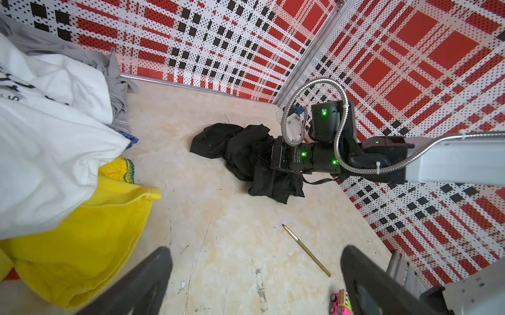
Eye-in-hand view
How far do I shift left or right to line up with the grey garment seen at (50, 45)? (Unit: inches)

Close to 12.0 in to the left.

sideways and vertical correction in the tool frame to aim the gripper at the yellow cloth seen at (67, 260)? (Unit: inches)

Go 8.1 in to the left and 3.7 in down.

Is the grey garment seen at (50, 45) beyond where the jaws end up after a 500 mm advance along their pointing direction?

Nope.

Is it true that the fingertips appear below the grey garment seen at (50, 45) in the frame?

Yep.

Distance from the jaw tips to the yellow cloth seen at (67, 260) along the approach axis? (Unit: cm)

6.6 cm in the pointing direction.

